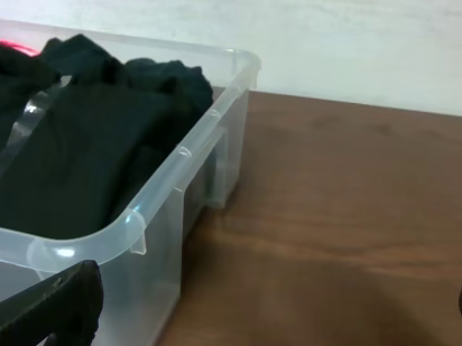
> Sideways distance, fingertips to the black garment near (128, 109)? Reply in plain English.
Roughly 0.098 m left.
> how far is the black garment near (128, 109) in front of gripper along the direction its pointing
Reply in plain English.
Roughly 0.153 m ahead of the tips.
